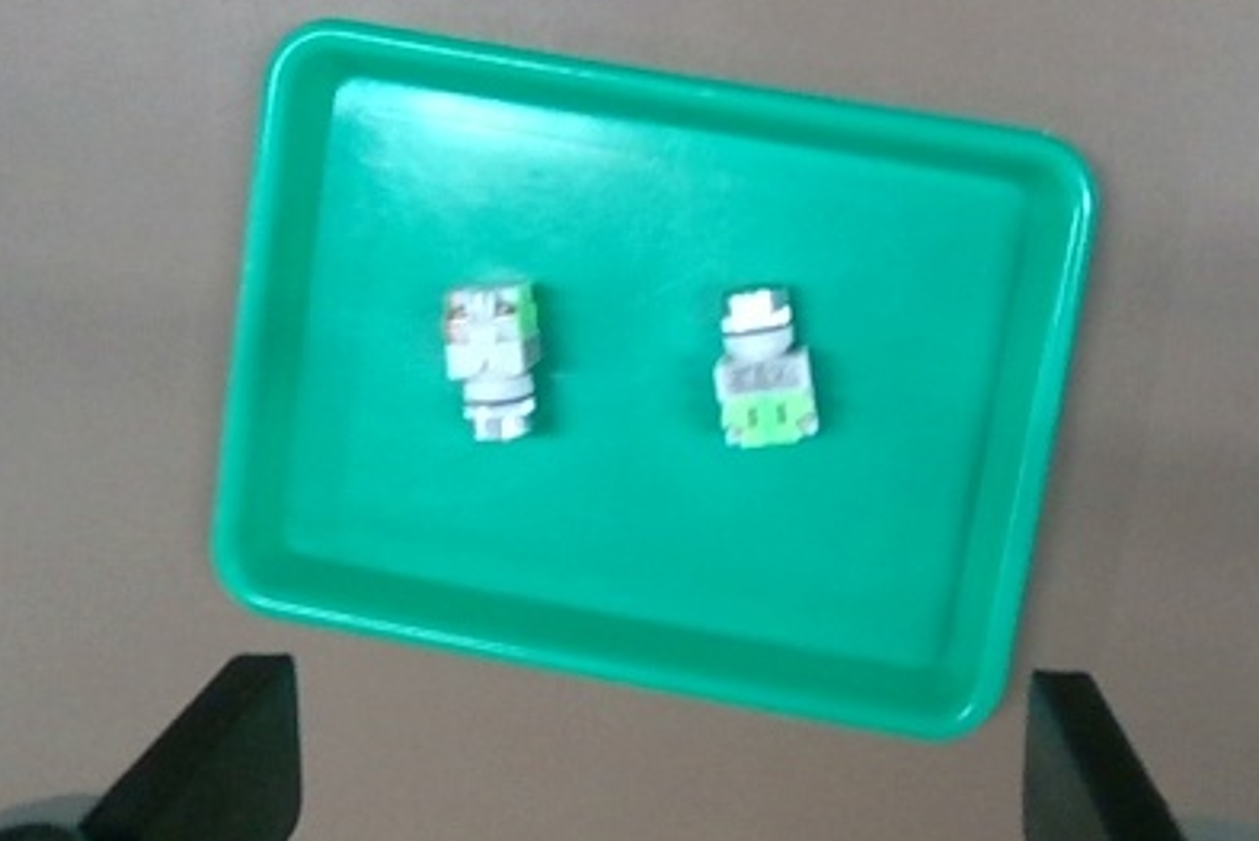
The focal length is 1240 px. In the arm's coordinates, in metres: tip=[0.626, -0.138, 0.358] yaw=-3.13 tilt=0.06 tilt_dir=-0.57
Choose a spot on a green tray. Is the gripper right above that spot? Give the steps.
Green tray: at (835, 577)
Going straight down, the gripper lands at: (762, 384)
Gap right in the image ≈ 0.029 m
Gap up in the image ≈ -0.088 m
Image right, in the arm's axes = (cos(yaw), sin(yaw)) = (cos(-3.13), sin(-3.13)) = (-1.000, -0.012)
Image up, in the arm's axes = (-sin(yaw), cos(yaw)) = (0.012, -1.000)
Move = gap right × image right + gap up × image up = 0.029 × (-1.000, -0.012) + (-0.088) × (0.012, -1.000) = (-0.030, 0.088) m
Goal = tip + move = (0.626, -0.138) + (-0.030, 0.088) = (0.596, -0.050) m
Distance to move = √((-0.030)² + 0.088²) = 0.093 m
Lined up (within 0.02 m)? 0.093 ≥ 0.02, so no
